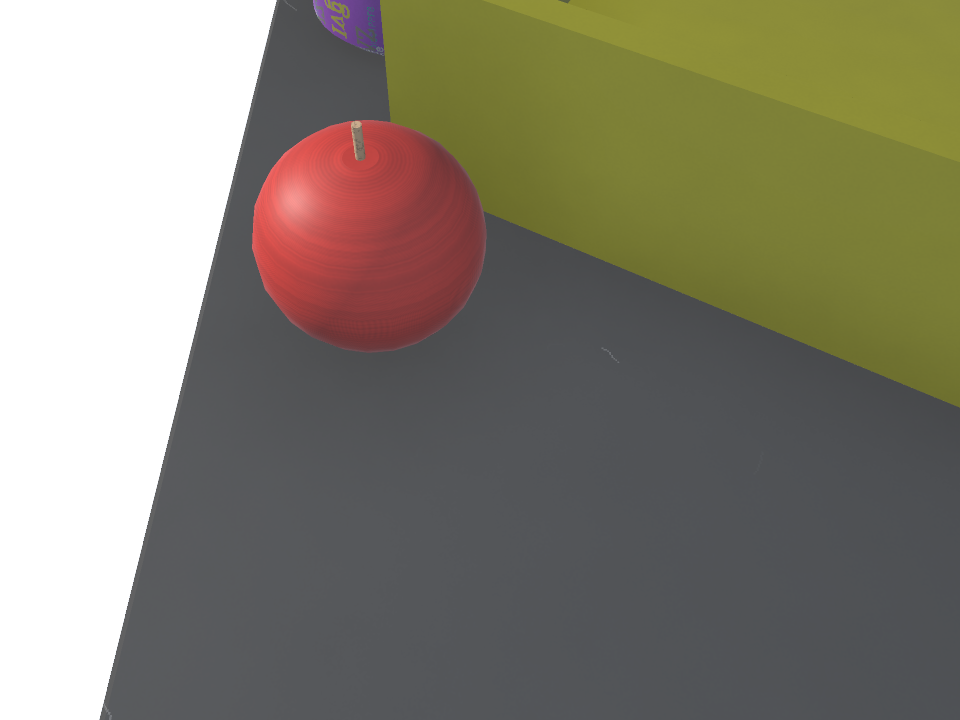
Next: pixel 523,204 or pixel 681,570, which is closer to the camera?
Pixel 681,570
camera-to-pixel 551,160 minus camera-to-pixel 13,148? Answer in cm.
Roughly -112.6 centimetres
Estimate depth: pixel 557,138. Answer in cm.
Roughly 24.1 centimetres
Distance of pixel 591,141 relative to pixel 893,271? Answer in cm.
Roughly 8.5 centimetres
